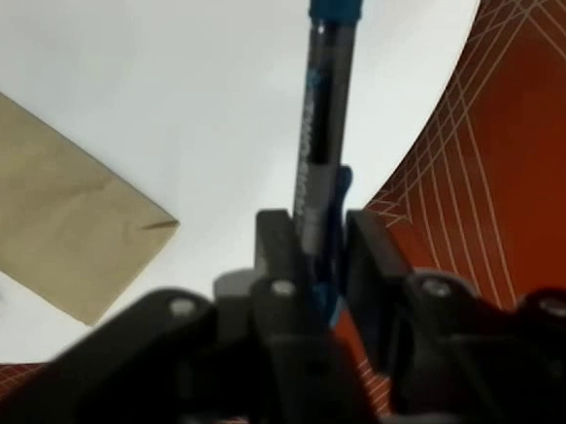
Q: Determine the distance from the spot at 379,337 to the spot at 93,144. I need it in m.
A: 0.321 meters
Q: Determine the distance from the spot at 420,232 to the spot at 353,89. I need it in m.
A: 0.415 meters
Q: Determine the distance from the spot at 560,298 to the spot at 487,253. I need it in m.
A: 0.733 meters
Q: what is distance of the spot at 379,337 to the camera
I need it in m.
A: 0.145 meters
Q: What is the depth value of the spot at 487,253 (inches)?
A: 33.1 inches
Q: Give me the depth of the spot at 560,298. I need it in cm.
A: 13.0 centimeters
